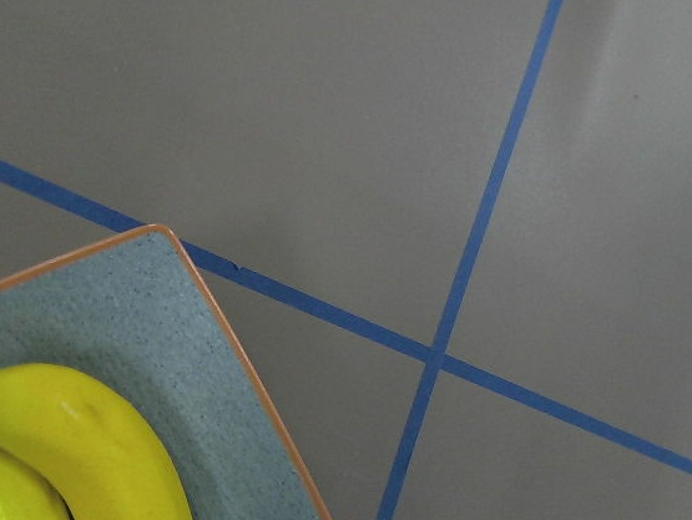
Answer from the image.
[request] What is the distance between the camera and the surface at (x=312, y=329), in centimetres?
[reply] About 33.6 cm.
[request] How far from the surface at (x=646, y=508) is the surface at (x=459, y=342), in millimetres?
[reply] About 188 mm.
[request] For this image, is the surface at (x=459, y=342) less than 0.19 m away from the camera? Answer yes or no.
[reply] No.
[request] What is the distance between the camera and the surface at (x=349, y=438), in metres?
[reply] About 0.335 m.
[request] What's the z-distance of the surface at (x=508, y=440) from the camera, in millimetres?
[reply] About 367 mm.
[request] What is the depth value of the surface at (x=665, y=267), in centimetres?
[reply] About 42.7 cm.
